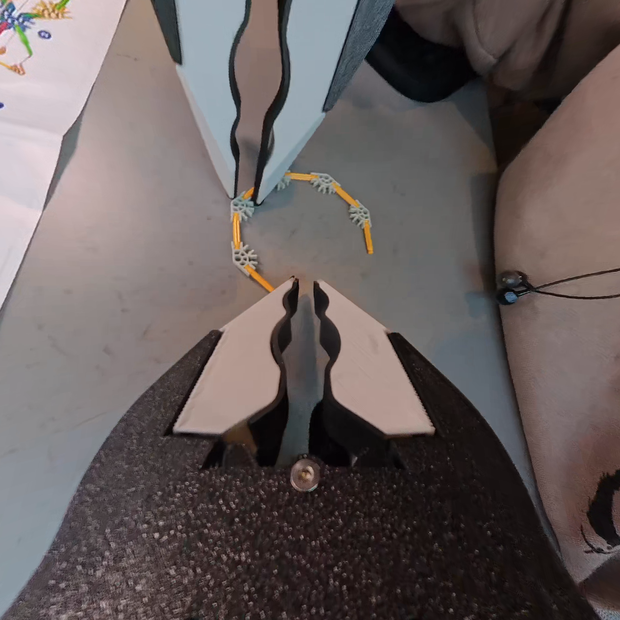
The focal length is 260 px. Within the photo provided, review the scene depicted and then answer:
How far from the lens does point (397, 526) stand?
0.045 m

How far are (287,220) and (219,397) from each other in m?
0.135

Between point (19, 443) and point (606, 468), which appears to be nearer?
point (19, 443)

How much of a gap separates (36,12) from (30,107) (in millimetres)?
73

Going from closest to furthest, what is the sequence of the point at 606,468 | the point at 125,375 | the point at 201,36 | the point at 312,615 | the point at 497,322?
the point at 312,615, the point at 201,36, the point at 125,375, the point at 606,468, the point at 497,322

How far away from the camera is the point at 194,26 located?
0.323ft

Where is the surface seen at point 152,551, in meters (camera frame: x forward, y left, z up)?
(0.042, 0.025, -0.039)

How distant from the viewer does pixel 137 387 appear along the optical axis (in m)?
0.130

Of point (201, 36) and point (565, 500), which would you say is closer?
point (201, 36)

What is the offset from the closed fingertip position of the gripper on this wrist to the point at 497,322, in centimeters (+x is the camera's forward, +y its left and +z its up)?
(5.2, -14.8, -2.4)

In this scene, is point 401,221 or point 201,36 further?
point 401,221

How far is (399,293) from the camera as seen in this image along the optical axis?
7.34 inches

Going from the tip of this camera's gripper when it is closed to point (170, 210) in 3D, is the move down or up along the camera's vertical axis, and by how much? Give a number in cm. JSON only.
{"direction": "up", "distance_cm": 4.6}

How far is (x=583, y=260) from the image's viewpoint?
17.0 cm

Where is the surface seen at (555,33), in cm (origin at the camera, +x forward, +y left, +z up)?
(21.7, -20.5, 23.1)

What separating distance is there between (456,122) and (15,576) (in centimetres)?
41.2

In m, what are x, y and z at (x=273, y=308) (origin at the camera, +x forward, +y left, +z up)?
(0.109, 0.016, 0.001)

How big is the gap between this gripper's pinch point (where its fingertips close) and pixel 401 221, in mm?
103

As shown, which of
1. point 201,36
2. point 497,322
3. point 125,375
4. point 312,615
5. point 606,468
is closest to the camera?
point 312,615

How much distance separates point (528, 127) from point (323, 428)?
369 millimetres

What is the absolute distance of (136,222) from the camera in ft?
0.490

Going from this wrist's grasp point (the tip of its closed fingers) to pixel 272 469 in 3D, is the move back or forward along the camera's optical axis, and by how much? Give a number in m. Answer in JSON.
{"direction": "back", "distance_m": 0.099}

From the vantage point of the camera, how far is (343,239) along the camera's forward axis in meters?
0.185

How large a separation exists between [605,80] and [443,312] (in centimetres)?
17.3

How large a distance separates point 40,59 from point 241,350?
0.227 meters

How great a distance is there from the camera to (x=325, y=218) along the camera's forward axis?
0.185 meters

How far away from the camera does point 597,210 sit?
0.549 feet
